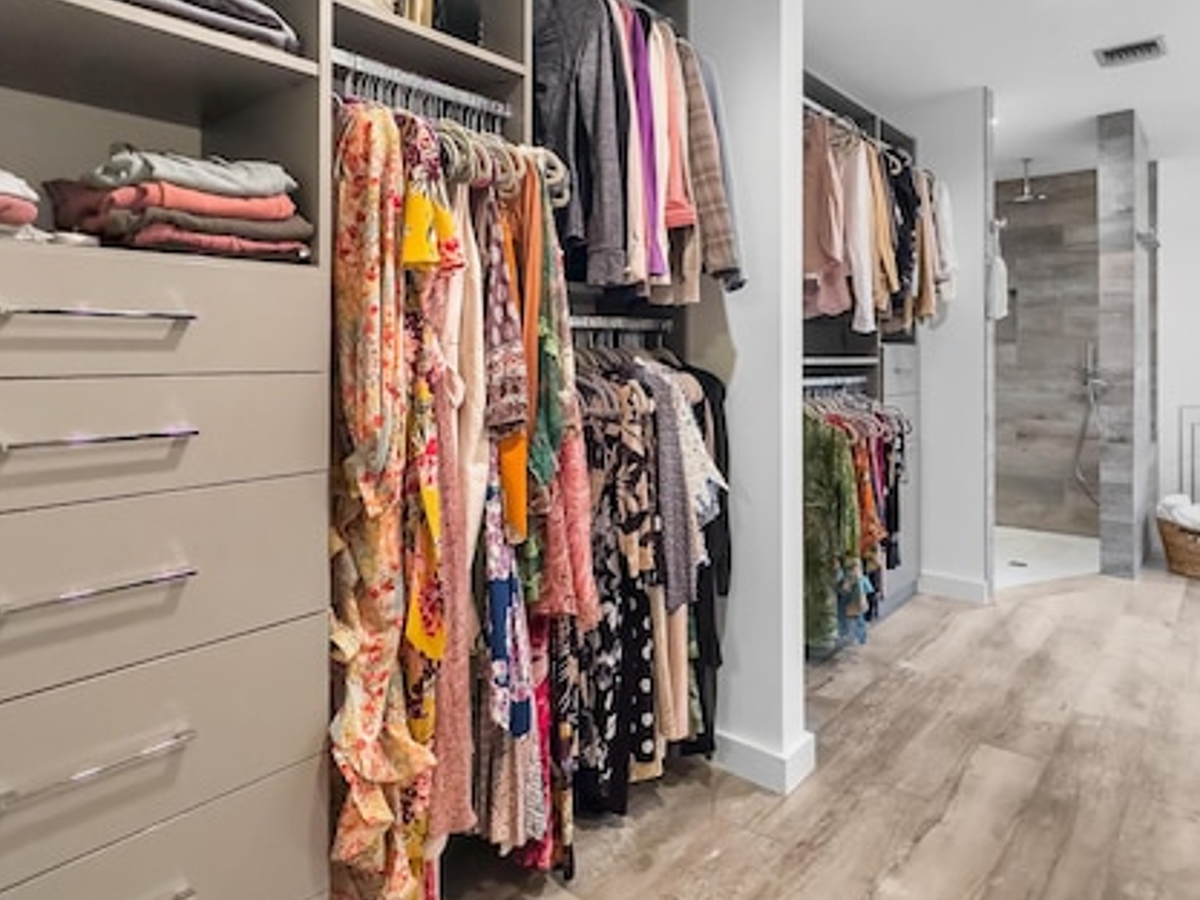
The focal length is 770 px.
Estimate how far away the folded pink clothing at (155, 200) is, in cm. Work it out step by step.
Edges: (50, 203), (296, 203)
Physical size ≈ 36.8 cm
Size in the image = 296 − 50 = 246 px
Distance from the camera = focal length × physical size ÷ size in the image = 770 × 36.8 ÷ 246 = 115.2 cm
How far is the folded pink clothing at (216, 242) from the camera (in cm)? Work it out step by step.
Edges: (123, 240), (311, 246)
Physical size ≈ 27.4 cm
Size in the image = √((311 − 123)² + (246 − 240)²) = 188 px
Distance from the camera = focal length × physical size ÷ size in the image = 770 × 27.4 ÷ 188 = 112.2 cm
